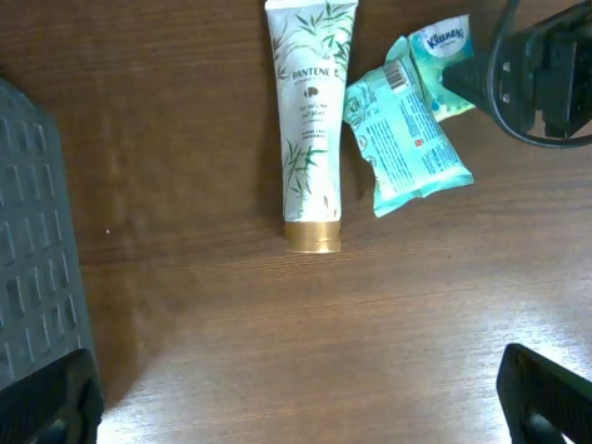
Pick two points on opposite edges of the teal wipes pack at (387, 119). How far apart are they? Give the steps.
True span ≈ 11.1 cm
Edge pixels: (366, 75), (424, 197)
Span in pixels = √((424 - 366)² + (197 - 75)²) = 135 px
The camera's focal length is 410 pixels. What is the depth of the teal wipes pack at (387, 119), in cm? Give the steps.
Depth = focal length × true span / span in pixels = 410 × 11.1 / 135 = 33.7 cm
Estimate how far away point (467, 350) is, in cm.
39.7
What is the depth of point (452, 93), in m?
0.325
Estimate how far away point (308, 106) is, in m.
0.321
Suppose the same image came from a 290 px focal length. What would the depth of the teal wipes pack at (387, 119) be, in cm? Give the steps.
Depth = focal length × true span / span in pixels = 290 × 11.1 / 135 = 23.8 cm
